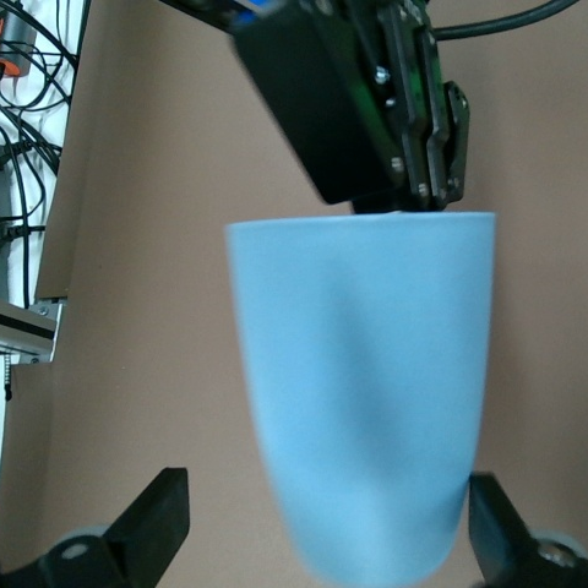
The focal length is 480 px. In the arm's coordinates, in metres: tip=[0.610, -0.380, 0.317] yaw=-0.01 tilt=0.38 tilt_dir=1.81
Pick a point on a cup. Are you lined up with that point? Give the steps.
Cup: at (363, 391)
Spot straight below the gripper: (330, 478)
Error right in the picture ≈ 0.015 m
Error up in the picture ≈ 0.027 m
Picture right, in the arm's axes = (cos(yaw), sin(yaw)) = (cos(-0.01), sin(-0.01)) = (1.000, -0.010)
Picture up, in the arm's axes = (-sin(yaw), cos(yaw)) = (0.010, 1.000)
Move = error right × picture right + error up × picture up = 0.015 × (1.000, -0.010) + 0.027 × (0.010, 1.000) = (0.015, 0.027) m
New position = tip + move = (0.610, -0.380) + (0.015, 0.027) = (0.625, -0.353) m
Length of the move = √(0.015² + 0.027²) = 0.031 m
Lined up (within 0.02 m)? 0.031 ≥ 0.02, so no
